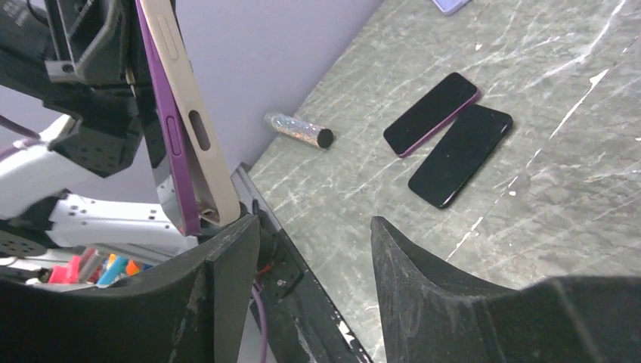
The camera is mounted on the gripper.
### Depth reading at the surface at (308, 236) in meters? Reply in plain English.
In camera coordinates, the surface at (308, 236) has a depth of 0.552m.

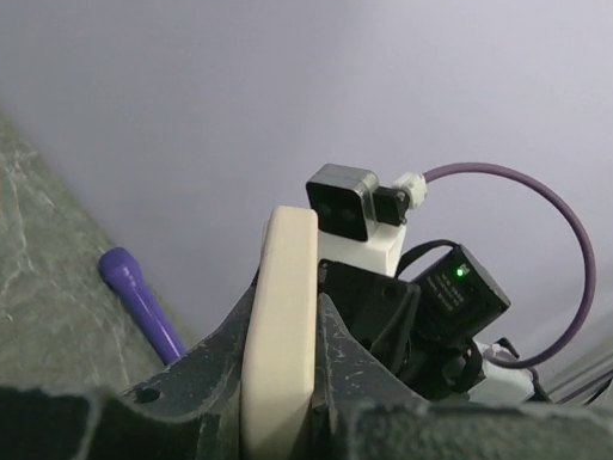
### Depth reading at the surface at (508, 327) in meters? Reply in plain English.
In camera coordinates, the surface at (508, 327) has a depth of 0.822m.

